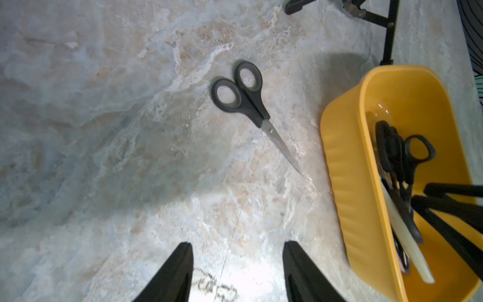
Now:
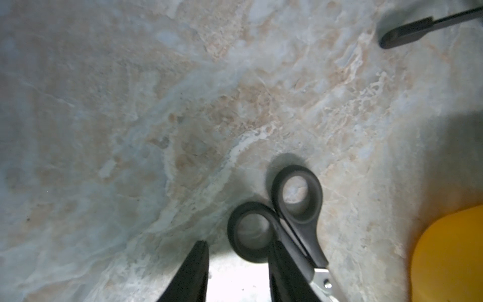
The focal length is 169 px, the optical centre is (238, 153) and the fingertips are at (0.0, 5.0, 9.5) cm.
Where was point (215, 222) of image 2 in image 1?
[203, 91]
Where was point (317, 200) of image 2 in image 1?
[260, 81]
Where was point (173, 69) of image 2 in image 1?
[177, 9]
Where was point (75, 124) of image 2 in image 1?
[125, 28]
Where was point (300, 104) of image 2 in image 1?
[246, 35]
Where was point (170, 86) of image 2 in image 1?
[175, 17]
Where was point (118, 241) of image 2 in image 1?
[148, 93]
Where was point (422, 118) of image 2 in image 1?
[314, 52]
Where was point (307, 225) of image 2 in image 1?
[255, 92]
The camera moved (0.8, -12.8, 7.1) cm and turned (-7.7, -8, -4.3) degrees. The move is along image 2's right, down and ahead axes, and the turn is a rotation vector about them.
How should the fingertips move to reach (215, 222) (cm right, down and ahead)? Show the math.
Match in image 1: (203, 91)
Lens distortion: small, but non-square pixels can throw off triangulation
Depth by eye ≈ 10.3 cm
Right of the camera ≈ -1.4 cm
Down from the camera ≈ 3.9 cm
From the fingertips = (right, down, depth) - fingertips = (-1.4, 3.9, 10.3) - (0.0, 5.0, 9.5) = (-1.4, -1.1, 0.8) cm
Is that point where the fingertips would close? maybe
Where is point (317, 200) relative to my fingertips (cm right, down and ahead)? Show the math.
Match in image 1: (260, 81)
Lens distortion: small, but non-square pixels can throw off triangulation
Depth by eye ≈ 10.7 cm
Right of the camera ≈ 5.0 cm
Down from the camera ≈ 2.8 cm
From the fingertips = (right, down, depth) - fingertips = (5.0, 2.8, 10.7) - (0.0, 5.0, 9.5) = (5.0, -2.2, 1.2) cm
Is that point where the fingertips would close? no
